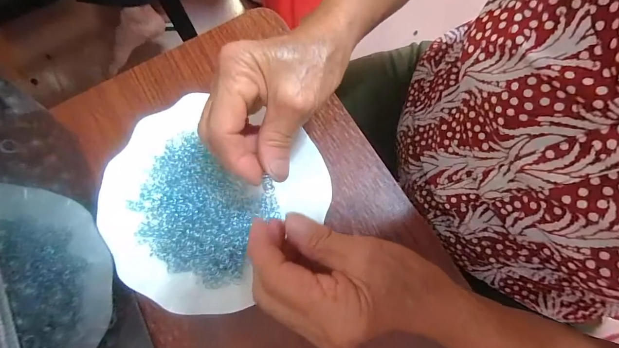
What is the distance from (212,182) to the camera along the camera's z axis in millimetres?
282

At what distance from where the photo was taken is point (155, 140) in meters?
0.286

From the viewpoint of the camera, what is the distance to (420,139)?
0.329m

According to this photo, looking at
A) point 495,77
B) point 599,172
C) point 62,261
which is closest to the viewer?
point 599,172

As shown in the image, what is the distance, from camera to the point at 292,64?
18.9cm

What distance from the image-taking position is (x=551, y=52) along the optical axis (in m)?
0.184

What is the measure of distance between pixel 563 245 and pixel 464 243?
112 mm

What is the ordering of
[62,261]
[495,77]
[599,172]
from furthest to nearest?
[62,261] → [495,77] → [599,172]

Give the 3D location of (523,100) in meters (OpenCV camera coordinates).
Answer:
(0.135, -0.046, 0.199)

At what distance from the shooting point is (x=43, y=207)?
0.257 meters

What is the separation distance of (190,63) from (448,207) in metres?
0.292

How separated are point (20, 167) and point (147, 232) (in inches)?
4.32

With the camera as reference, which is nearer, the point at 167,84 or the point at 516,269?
the point at 516,269

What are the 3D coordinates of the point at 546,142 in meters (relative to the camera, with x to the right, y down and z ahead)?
(0.147, -0.020, 0.197)

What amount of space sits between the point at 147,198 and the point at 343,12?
21.7 cm

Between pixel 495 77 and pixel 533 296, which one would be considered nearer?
pixel 495 77

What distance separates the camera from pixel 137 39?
847mm

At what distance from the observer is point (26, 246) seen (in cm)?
25.3

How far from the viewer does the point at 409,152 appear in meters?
0.347

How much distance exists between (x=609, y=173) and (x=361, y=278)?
14.7 cm

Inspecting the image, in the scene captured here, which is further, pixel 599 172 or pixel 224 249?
pixel 224 249

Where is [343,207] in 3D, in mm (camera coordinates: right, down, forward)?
(31, 30, 290)

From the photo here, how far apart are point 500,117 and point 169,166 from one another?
0.871 feet
